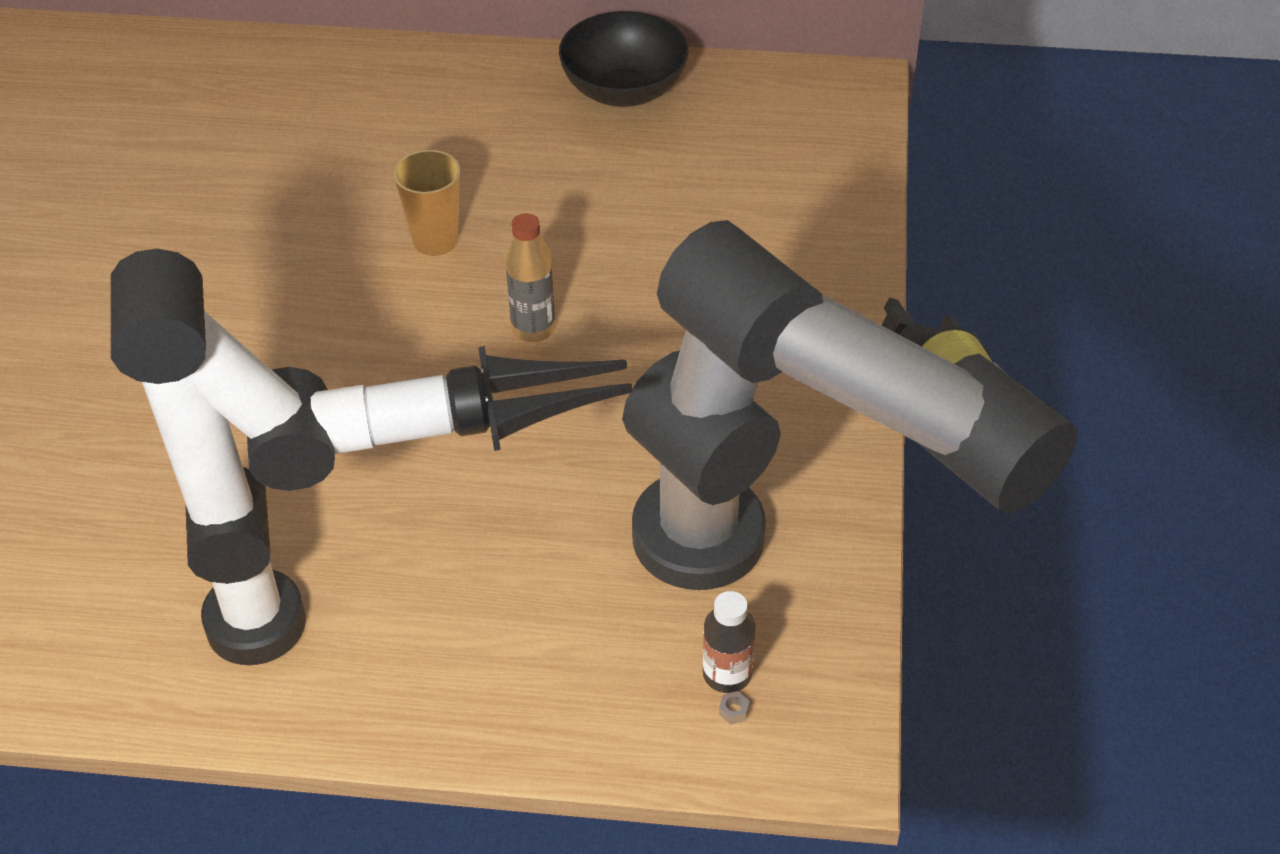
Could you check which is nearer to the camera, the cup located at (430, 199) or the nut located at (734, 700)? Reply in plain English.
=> The nut, I think.
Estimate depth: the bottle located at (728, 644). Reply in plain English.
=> 5.5 feet from the camera.
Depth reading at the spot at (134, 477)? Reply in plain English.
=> About 6.3 feet.
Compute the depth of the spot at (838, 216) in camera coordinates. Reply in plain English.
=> Roughly 7.1 feet.
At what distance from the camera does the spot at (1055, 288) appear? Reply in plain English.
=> 9.8 feet, roughly.
